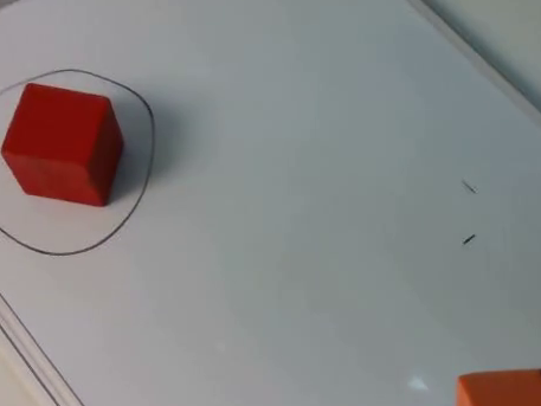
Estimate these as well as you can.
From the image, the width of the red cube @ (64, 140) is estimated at 6.7 cm.
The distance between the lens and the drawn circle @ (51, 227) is 45.1 cm.
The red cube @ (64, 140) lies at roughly 41.8 cm from the camera.
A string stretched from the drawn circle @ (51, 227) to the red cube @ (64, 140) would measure 6.3 cm.
